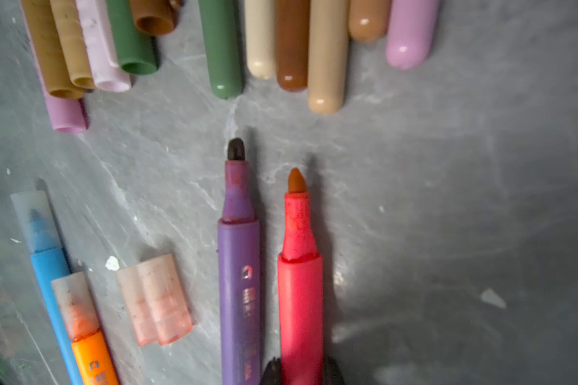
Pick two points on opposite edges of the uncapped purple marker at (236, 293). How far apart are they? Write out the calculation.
Real size ≈ 1.5 cm
Endpoints: (219, 293), (260, 293)
Apparent size = 260 - 219 = 41 px
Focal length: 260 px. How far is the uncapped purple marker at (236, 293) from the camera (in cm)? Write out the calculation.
Distance from the camera = focal length · real size / apparent size = 260 · 1.5 / 41 = 9.5 cm
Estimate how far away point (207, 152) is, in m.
0.103
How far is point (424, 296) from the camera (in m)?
0.078
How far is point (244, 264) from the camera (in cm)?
9.1
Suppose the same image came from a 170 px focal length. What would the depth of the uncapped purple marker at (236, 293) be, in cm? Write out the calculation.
Distance from the camera = focal length · real size / apparent size = 170 · 1.5 / 41 = 6.2 cm
